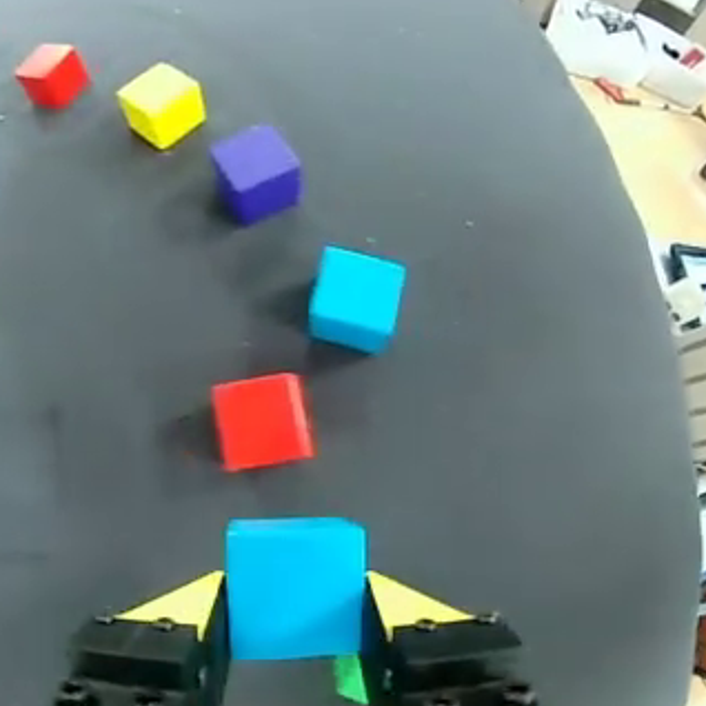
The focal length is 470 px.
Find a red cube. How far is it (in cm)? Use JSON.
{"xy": [260, 414], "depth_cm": 16.5}
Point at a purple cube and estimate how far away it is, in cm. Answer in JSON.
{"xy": [260, 172], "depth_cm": 17.9}
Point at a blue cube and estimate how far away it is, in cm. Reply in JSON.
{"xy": [296, 571], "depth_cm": 9.9}
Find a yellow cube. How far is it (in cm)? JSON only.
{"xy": [163, 103], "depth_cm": 18.5}
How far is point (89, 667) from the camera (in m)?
0.062
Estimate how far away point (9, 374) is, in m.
0.197
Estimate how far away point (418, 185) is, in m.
0.212
